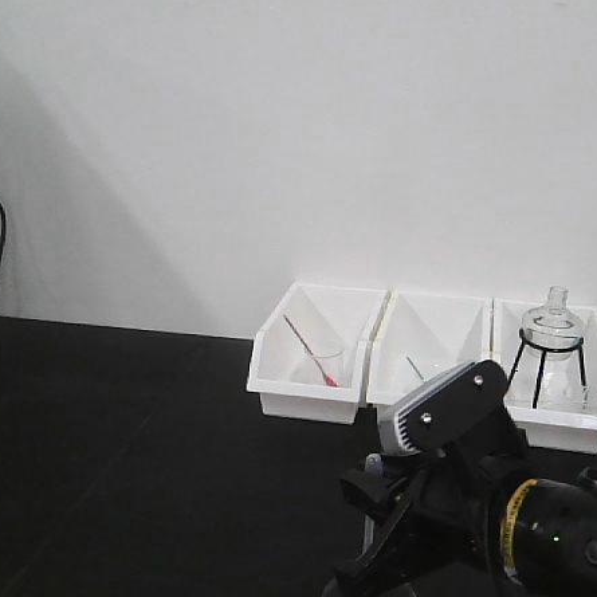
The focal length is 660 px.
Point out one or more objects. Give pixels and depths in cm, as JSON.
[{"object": "red stirring rod", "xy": [329, 381], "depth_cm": 99.4}, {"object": "glass flask", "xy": [552, 330], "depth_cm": 84.7}, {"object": "black power cable", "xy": [0, 247], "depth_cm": 113.9}, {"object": "black wire tripod stand", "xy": [578, 345], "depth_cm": 95.3}]
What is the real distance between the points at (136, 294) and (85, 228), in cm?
13.6
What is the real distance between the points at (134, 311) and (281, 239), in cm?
31.1
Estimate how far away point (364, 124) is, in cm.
94.5
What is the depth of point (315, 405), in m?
0.891
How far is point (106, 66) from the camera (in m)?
0.986
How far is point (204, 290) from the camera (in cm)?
110.0
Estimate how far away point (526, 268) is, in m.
0.983
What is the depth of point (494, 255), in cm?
98.3
